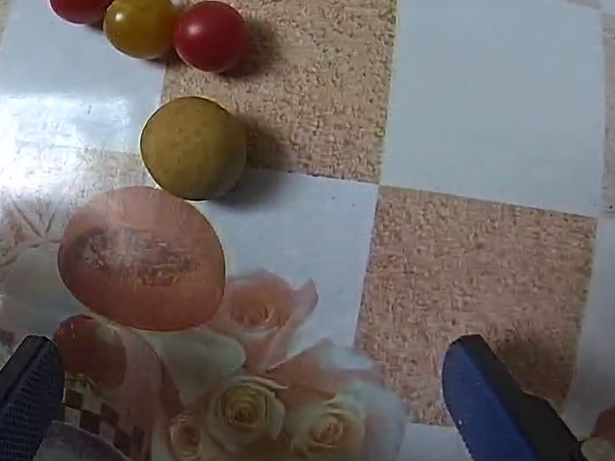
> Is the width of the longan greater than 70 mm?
no
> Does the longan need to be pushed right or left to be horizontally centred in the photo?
right
